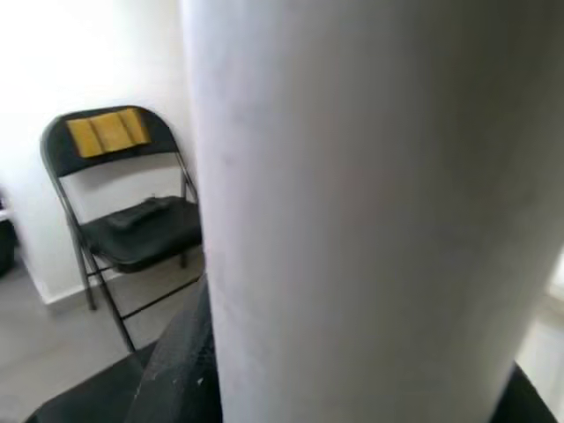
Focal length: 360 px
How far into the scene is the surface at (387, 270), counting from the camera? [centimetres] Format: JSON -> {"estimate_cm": 5.3}
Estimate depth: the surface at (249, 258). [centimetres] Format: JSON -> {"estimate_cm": 6.0}
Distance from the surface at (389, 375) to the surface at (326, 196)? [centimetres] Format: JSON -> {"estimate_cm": 3.5}
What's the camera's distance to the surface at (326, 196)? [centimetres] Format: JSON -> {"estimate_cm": 5.1}
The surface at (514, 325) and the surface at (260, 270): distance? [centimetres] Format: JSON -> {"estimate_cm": 4.6}
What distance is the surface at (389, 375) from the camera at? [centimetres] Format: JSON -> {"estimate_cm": 6.1}
